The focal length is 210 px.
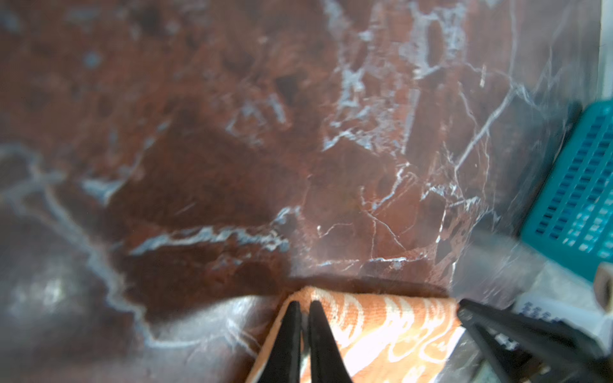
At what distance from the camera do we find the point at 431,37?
0.104 m

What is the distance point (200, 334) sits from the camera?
86mm

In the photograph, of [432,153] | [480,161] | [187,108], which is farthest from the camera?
[480,161]

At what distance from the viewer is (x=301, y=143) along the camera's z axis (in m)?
0.084

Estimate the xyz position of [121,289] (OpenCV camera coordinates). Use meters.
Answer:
(-0.057, 0.029, 0.067)

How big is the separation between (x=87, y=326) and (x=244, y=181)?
0.062 metres

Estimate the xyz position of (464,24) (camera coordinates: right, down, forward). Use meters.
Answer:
(0.084, -0.082, 0.114)

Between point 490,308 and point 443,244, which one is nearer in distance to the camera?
point 443,244

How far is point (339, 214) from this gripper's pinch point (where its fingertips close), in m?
0.046

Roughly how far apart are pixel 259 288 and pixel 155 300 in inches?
1.50

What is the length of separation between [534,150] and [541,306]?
1.310ft

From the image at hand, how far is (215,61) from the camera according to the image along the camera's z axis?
2.44 inches

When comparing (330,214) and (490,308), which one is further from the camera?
(490,308)

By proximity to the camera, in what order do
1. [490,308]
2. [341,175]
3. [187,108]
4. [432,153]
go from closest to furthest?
[187,108] < [341,175] < [432,153] < [490,308]

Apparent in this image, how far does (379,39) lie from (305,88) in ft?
0.131

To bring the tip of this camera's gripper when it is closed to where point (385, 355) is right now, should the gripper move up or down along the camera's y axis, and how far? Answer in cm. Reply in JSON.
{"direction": "down", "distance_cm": 7.4}

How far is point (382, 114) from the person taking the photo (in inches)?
4.02

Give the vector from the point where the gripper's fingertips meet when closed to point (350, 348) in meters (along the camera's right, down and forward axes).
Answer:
(0.029, 0.040, 0.039)

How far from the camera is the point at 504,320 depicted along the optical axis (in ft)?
0.674

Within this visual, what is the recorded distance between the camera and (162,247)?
0.228 feet

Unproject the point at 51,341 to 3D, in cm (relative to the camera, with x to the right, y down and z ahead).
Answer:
(-7.3, 4.0, 6.1)

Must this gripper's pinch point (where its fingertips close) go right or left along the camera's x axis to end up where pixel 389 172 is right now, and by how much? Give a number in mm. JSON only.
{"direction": "right", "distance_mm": 47}

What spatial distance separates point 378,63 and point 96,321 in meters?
0.133

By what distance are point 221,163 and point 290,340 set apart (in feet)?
0.192

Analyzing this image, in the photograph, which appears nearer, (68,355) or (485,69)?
(68,355)

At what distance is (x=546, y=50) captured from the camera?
176mm

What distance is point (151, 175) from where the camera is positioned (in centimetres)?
6.2
